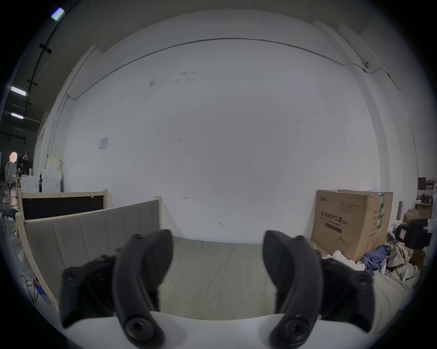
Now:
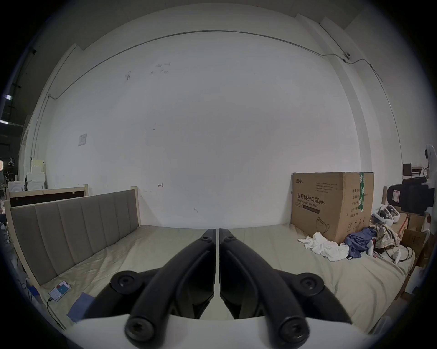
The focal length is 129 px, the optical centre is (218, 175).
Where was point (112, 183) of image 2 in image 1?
[134, 191]
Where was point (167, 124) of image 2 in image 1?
[195, 136]
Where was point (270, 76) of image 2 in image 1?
[296, 89]
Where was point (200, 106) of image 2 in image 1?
[228, 119]
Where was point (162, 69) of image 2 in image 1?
[187, 77]
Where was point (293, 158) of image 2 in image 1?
[319, 175]
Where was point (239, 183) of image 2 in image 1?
[266, 199]
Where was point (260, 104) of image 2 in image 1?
[288, 119]
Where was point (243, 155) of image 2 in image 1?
[272, 171]
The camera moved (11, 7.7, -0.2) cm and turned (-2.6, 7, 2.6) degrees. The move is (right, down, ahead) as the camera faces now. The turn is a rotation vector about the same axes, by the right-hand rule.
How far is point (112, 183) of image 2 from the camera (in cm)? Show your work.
Match in image 1: (134, 191)
Lens distortion: too large to triangulate
Depth by eye ≈ 111.1 cm
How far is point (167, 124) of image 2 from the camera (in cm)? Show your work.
Match in image 1: (195, 136)
Lens distortion: too large to triangulate
Depth by eye ≈ 112.6 cm
